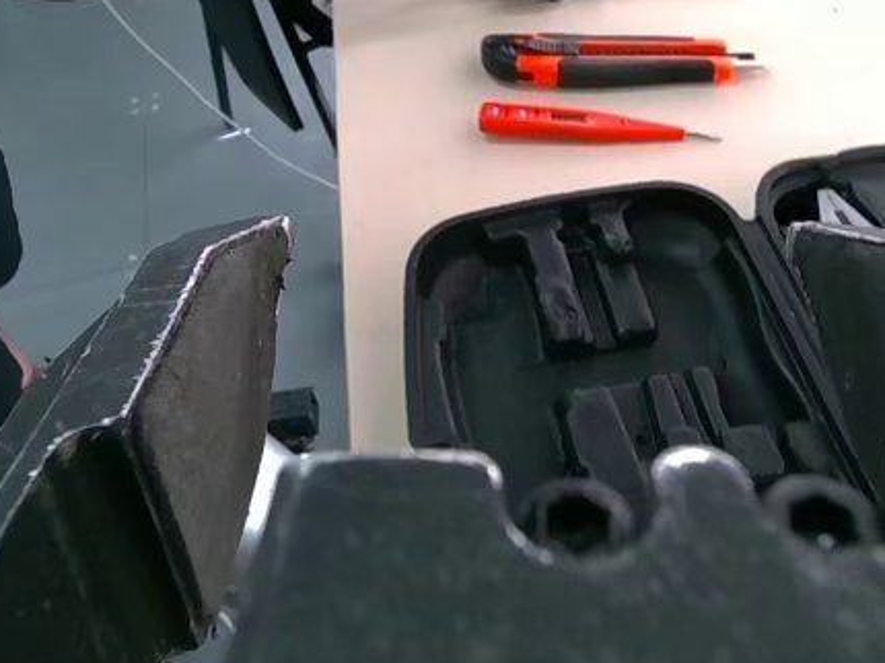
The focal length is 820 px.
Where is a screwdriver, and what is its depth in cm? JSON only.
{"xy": [546, 122], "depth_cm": 41.5}
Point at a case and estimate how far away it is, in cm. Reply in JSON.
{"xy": [591, 332], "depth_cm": 31.7}
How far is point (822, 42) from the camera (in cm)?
46.7
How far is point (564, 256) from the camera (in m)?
0.334
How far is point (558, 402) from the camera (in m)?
0.298
